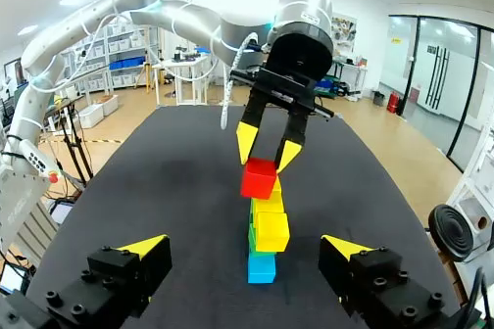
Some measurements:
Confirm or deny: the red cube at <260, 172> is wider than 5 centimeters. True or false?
false
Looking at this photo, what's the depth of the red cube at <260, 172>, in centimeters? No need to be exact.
20
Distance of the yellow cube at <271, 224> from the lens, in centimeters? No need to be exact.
20
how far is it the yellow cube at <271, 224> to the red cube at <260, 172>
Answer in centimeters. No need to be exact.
5
